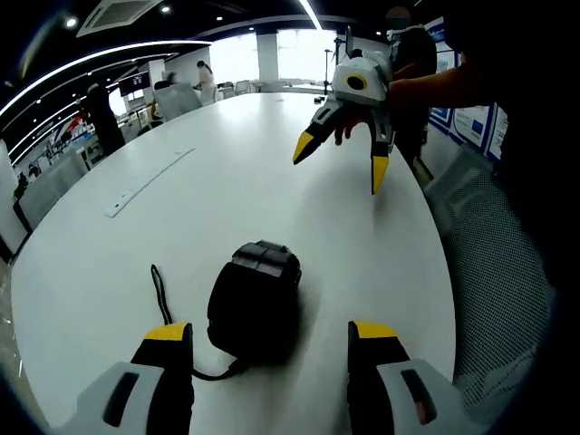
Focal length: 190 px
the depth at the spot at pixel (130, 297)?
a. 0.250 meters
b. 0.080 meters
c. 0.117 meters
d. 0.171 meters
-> d. 0.171 meters
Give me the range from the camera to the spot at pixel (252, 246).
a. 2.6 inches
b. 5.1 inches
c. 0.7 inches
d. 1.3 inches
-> b. 5.1 inches
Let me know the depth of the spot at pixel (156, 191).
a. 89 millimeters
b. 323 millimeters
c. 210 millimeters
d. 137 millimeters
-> b. 323 millimeters
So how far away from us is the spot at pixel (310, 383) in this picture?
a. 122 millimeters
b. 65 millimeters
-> a. 122 millimeters
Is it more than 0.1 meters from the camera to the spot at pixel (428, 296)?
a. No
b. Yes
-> b. Yes
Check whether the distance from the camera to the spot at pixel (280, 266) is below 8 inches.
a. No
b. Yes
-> b. Yes
